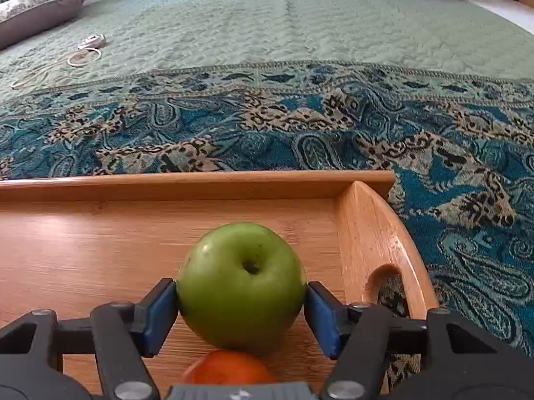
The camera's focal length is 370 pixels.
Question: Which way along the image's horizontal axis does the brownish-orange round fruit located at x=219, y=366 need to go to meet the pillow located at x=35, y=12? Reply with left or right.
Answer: left

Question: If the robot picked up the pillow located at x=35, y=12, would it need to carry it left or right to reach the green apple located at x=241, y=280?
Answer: right

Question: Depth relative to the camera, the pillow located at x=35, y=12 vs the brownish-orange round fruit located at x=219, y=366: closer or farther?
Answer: farther

